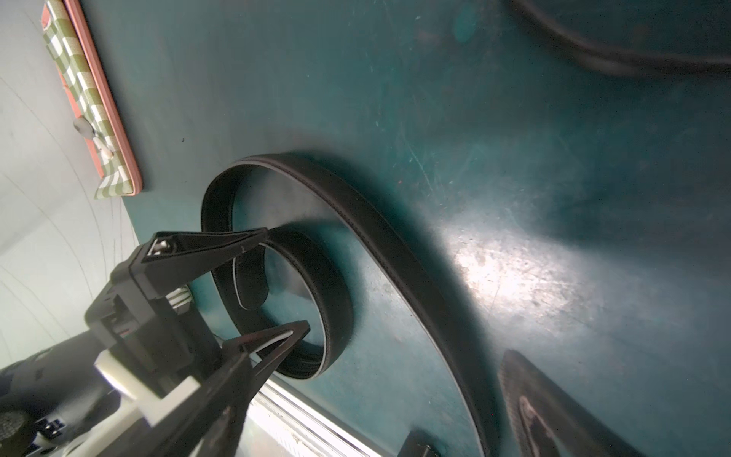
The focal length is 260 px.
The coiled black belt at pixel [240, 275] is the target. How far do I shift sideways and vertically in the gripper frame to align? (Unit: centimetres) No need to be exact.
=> 14 cm left, then 8 cm down
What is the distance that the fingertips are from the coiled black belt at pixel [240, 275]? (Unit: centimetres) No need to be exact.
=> 23 cm
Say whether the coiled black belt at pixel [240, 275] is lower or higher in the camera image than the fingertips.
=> higher
